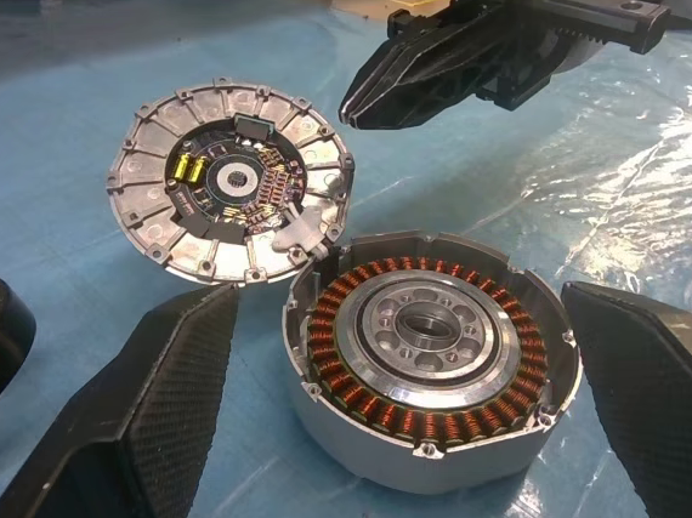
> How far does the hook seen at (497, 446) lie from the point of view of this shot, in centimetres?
This image doesn't seem to have a hook in it.
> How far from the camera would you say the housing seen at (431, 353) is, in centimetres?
roughly 14.8 cm
